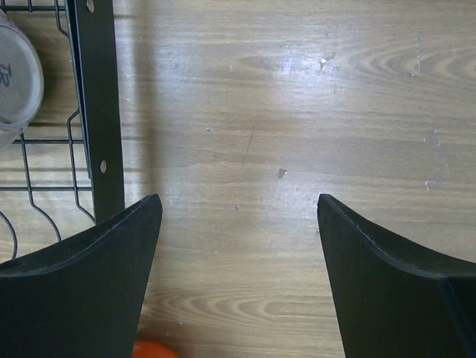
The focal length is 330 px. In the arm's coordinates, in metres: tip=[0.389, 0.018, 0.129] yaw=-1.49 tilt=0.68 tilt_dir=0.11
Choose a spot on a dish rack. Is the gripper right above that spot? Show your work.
Dish rack: at (83, 6)
Spot straight below the gripper: (247, 157)
Error right in the image ≈ -0.085 m
Error up in the image ≈ 0.097 m
Image right, in the arm's axes = (cos(yaw), sin(yaw)) = (cos(-1.49), sin(-1.49)) = (0.081, -0.997)
Image up, in the arm's axes = (-sin(yaw), cos(yaw)) = (0.997, 0.081)
Move = error right * image right + error up * image up = -0.085 * (0.081, -0.997) + 0.097 * (0.997, 0.081) = (0.090, 0.093) m
Goal = tip + move = (0.389, 0.018) + (0.090, 0.093) = (0.479, 0.111) m
Distance to move = sqrt(0.090^2 + 0.093^2) = 0.129 m
Lined up (within 0.02 m)? 0.129 >= 0.02, so no
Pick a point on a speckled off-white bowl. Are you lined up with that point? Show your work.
Speckled off-white bowl: at (12, 73)
Spot straight below the gripper: (247, 157)
Error right in the image ≈ -0.126 m
Error up in the image ≈ 0.062 m
Image right, in the arm's axes = (cos(yaw), sin(yaw)) = (cos(-1.49), sin(-1.49)) = (0.081, -0.997)
Image up, in the arm's axes = (-sin(yaw), cos(yaw)) = (0.997, 0.081)
Move = error right * image right + error up * image up = -0.126 * (0.081, -0.997) + 0.062 * (0.997, 0.081) = (0.052, 0.131) m
Goal = tip + move = (0.389, 0.018) + (0.052, 0.131) = (0.441, 0.149) m
Distance to move = sqrt(0.052^2 + 0.131^2) = 0.141 m
Lined up (within 0.02 m)? 0.141 >= 0.02, so no
